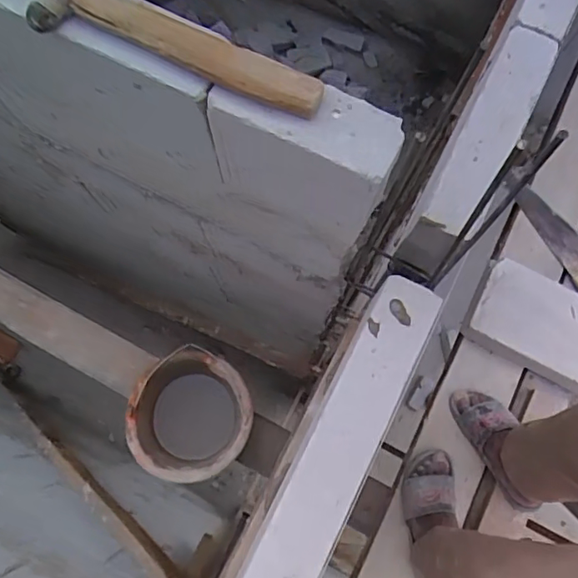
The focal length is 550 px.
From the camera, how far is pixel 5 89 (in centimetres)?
80.7

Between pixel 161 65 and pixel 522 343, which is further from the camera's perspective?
pixel 522 343

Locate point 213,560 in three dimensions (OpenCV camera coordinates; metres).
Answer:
(-0.267, 0.956, 1.962)

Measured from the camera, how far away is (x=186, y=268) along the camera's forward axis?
5.163 feet

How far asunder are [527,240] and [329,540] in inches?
39.24

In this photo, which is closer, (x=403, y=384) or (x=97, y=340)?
(x=403, y=384)

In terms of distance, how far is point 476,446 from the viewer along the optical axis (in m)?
1.230

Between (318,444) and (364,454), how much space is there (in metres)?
0.059

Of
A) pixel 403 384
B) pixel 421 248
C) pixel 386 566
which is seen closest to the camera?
pixel 403 384

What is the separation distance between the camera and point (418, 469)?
119.5 cm

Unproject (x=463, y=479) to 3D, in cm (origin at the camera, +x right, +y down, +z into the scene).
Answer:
(39.0, 42.5, 123.5)

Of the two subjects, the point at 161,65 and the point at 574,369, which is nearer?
the point at 161,65

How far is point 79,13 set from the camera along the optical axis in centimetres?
51.3

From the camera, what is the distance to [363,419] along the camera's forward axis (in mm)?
678

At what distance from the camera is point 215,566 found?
6.413 ft

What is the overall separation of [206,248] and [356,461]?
0.637 meters

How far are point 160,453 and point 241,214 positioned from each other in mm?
634

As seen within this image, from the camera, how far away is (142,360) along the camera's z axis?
1363 mm

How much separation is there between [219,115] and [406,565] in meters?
1.036

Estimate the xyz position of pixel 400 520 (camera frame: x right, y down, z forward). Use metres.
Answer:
(0.240, 0.494, 1.186)

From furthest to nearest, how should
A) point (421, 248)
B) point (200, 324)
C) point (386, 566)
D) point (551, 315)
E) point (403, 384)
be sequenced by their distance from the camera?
1. point (200, 324)
2. point (551, 315)
3. point (386, 566)
4. point (421, 248)
5. point (403, 384)

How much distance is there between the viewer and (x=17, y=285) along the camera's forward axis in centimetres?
138.6

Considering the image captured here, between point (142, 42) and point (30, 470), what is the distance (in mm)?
1955
